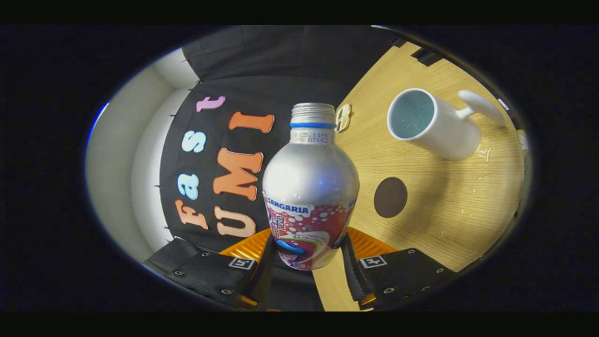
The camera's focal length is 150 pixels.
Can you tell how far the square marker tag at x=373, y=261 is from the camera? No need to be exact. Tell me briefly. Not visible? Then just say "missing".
I'd say 7 cm.
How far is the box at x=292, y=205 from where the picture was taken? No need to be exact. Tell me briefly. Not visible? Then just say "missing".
missing
